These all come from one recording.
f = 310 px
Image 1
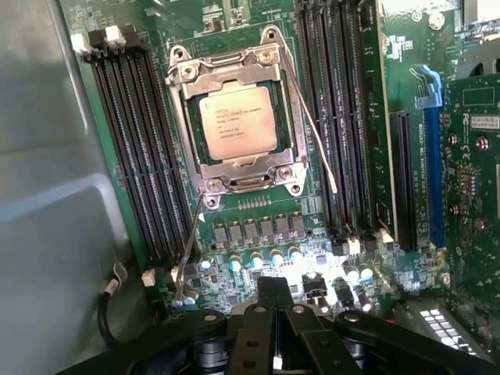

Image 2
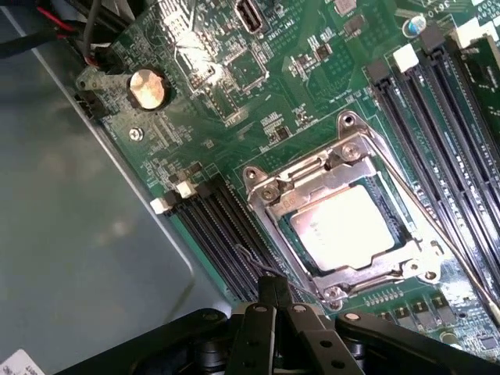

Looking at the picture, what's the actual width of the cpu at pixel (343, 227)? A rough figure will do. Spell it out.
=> four centimetres
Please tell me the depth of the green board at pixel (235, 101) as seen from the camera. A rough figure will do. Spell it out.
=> sixteen centimetres
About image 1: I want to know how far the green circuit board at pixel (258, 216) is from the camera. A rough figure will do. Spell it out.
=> twenty-one centimetres
